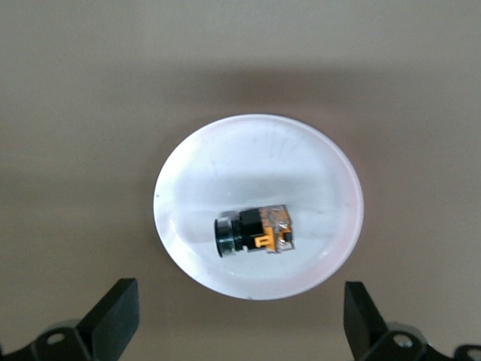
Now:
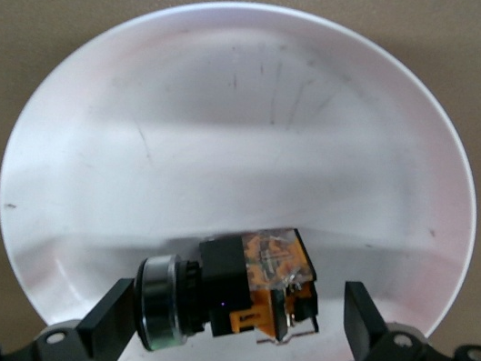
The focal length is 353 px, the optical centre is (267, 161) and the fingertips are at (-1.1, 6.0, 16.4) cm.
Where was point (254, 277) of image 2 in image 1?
[265, 223]
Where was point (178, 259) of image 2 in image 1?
[231, 218]
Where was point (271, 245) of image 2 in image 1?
[272, 212]
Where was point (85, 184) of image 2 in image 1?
[186, 186]
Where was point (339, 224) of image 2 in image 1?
[303, 202]
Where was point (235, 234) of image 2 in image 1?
[255, 208]
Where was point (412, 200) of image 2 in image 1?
[337, 190]
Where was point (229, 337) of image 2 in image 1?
[254, 250]
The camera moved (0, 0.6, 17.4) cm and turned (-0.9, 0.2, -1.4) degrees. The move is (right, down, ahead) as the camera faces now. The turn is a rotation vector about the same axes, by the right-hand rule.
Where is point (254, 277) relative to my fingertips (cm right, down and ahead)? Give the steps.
In image 1: (265, 223)
Lens distortion: small
With the camera's turn undone = (265, 223) rotated by (0.9, -0.2, 1.4) degrees = (262, 217)
Disparity in y = 217 - 277 = -60 px
Pixels from centre = 217 - 161 = 56 px
Depth = (focal length * move down - pixels from centre * move ahead) / disparity = (353 * 0.6 - 56 * 17.4) / (-60) = (211.8 - 974.4) / (-60) = -762.6 / (-60) = 12.7 cm
Right of the camera = (x - centre x) * depth / focal length = (254 - 267) * 12.7 / 353 = -0.5 cm
Down from the camera = (y - centre y) * depth / focal length = (277 - 161) * 12.7 / 353 = 4.2 cm
Offset = (right, down, depth) - fingertips = (-0.5, 4.2, 12.7) - (-1.1, 6.0, 16.4) = (0.6, -1.8, -3.7) cm
Is that point where the fingertips would close? no
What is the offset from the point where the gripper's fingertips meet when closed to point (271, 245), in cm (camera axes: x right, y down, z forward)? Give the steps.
In image 1: (272, 212)
Lens distortion: small
With the camera's turn undone = (272, 212) rotated by (0.9, -0.2, 1.4) degrees = (270, 206)
Disparity in y = 206 - 245 = -39 px
Pixels from centre = 206 - 161 = 45 px
Depth = (focal length * move down - pixels from centre * move ahead) / disparity = (353 * 0.6 - 45 * 17.4) / (-39) = (211.8 - 783) / (-39) = -571.2 / (-39) = 14.6 cm
Right of the camera = (x - centre x) * depth / focal length = (271 - 267) * 14.6 / 353 = 0.2 cm
Down from the camera = (y - centre y) * depth / focal length = (245 - 161) * 14.6 / 353 = 3.5 cm
Offset = (right, down, depth) - fingertips = (0.2, 3.5, 14.6) - (-1.1, 6.0, 16.4) = (1.3, -2.5, -1.8) cm
Is that point where the fingertips would close? no
